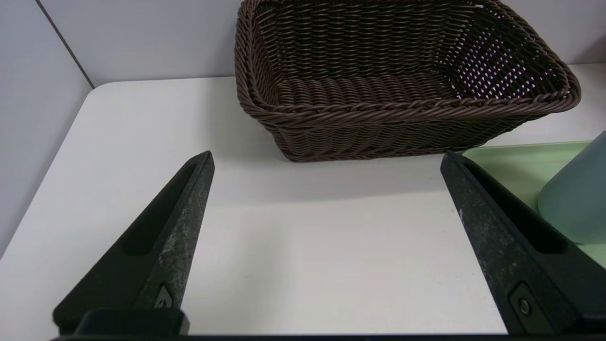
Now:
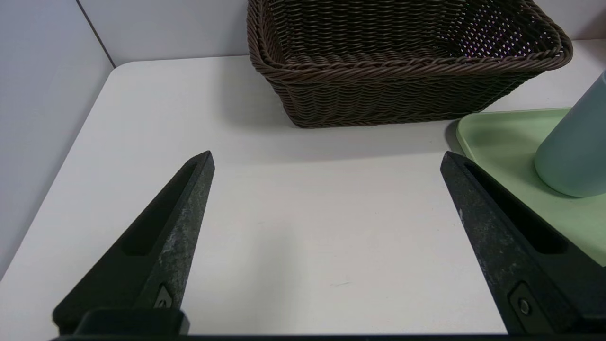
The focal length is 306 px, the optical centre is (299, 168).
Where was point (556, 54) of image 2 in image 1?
[564, 95]
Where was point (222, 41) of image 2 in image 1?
[208, 62]
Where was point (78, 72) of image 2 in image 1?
[51, 97]
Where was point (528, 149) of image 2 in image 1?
[532, 188]
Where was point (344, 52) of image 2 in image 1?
[338, 76]
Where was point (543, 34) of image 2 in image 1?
[549, 70]
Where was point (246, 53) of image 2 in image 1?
[235, 74]
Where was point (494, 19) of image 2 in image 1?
[495, 48]
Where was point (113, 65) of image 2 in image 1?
[91, 85]
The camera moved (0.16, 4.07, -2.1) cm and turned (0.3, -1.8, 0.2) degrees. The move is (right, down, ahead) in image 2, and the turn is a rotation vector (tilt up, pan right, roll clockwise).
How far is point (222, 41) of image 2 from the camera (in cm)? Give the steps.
In image 1: (208, 62)
Lens distortion: small
Without the rotation = (208, 62) rotated by (-0.3, 1.8, -0.2) degrees = (218, 65)
Shift in y = 65 − 41 = 24 px
Pixels from centre = 65 − 168 = -103 px
Depth = (focal length × move down − pixels from centre × move ahead) / shift = (306 × 4.07 − (-103) × (-2.1)) / 24 = (1245.42 − 216.3) / 24 = 1029.12 / 24 = 42.9 cm
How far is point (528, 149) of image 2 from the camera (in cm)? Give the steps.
In image 1: (532, 188)
Lens distortion: small
Without the rotation = (532, 188) rotated by (-0.3, 1.8, -0.2) degrees = (548, 189)
Shift in y = 189 − 149 = 40 px
Pixels from centre = 189 − 168 = 21 px
Depth = (focal length × move down − pixels from centre × move ahead) / shift = (306 × 4.07 − 21 × (-2.1)) / 40 = (1245.42 − (-44.1)) / 40 = 1289.52 / 40 = 32.2 cm
